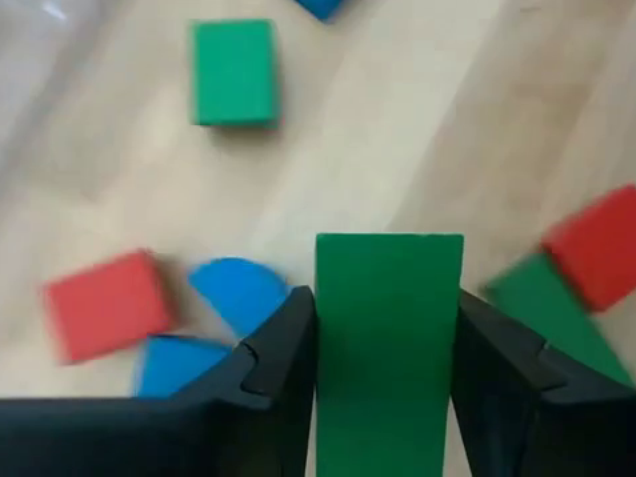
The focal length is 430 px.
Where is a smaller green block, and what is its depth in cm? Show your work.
Location: (235, 79)
Edge pixels: (194, 73), (275, 72)
Size in the image = sqrt((275 - 194)^2 + (73 - 72)^2) = 81 px
Physical size: about 2.9 cm
Distance = focal length * physical size / size in the image = 430 * 2.9 / 81 = 15.4 cm
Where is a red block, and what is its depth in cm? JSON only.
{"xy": [611, 245], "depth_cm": 14.6}
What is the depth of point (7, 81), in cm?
17.6
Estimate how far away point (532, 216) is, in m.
0.167
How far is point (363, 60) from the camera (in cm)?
17.6
